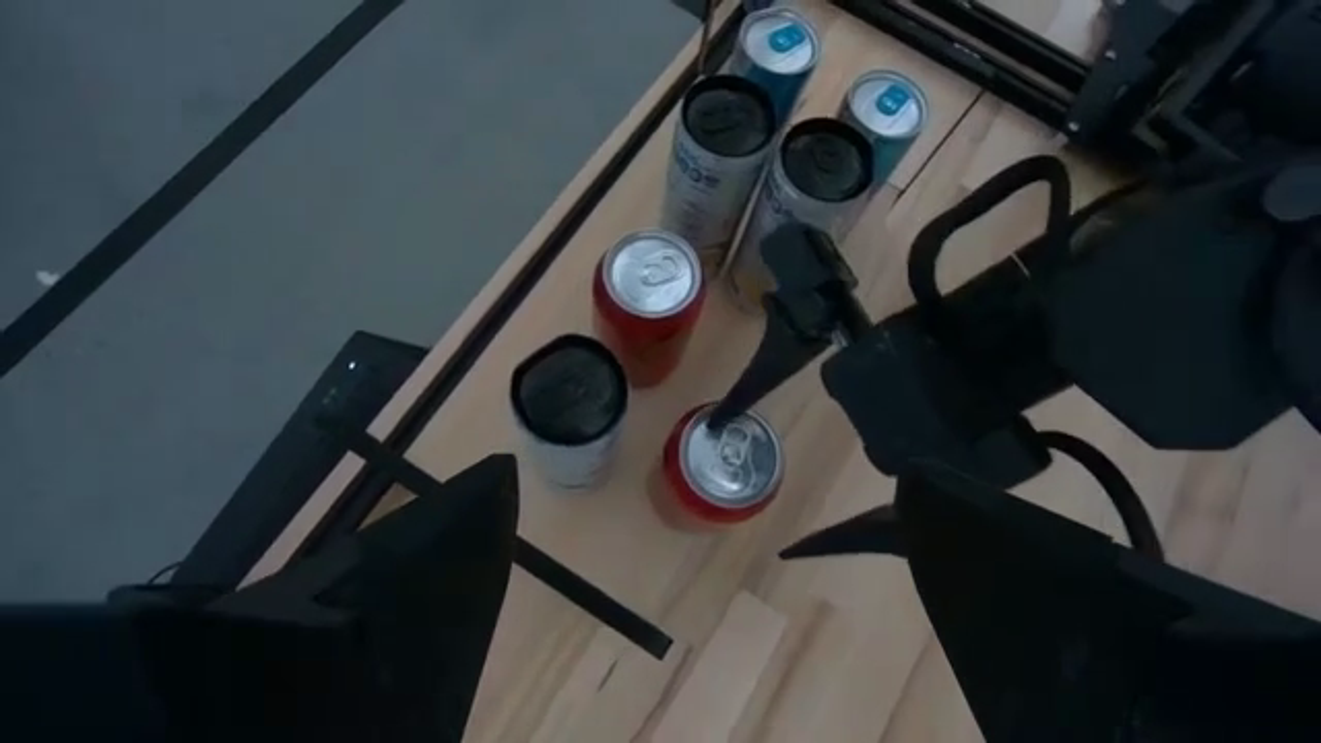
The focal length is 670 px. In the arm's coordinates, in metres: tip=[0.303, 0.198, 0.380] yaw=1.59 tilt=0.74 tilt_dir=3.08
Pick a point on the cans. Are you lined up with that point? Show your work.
Cans: at (723, 465)
Going straight down, the gripper lands at: (643, 611)
Offset right in the picture ≈ 0.035 m
Offset up in the picture ≈ 0.064 m
Picture right, in the arm's axes = (cos(yaw), sin(yaw)) = (cos(1.59), sin(1.59)) = (-0.019, 1.000)
Picture up, in the arm's axes = (-sin(yaw), cos(yaw)) = (-1.000, -0.019)
Move = offset right · picture right + offset up · picture up = 0.035 · (-0.019, 1.000) + 0.064 · (-1.000, -0.019) = (-0.065, 0.034) m
New position = tip + move = (0.303, 0.198) + (-0.065, 0.034) = (0.238, 0.232) m
Length of the move = √((-0.065)² + 0.034²) = 0.073 m
Lined up (within 0.02 m)? 0.073 ≥ 0.02, so no
